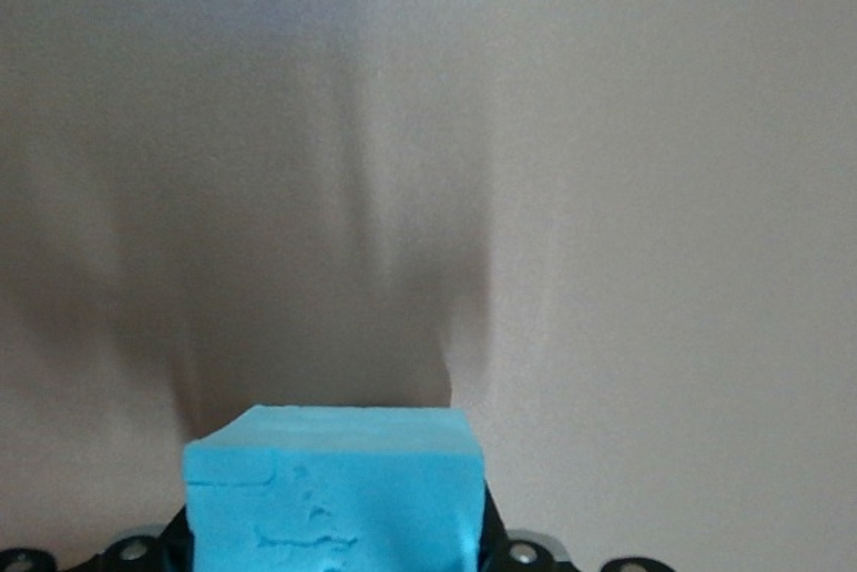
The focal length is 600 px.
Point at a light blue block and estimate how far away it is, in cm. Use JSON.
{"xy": [338, 514], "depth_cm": 11.6}
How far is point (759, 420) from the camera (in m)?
0.20
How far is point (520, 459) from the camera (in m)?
0.19
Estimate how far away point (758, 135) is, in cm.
17.2
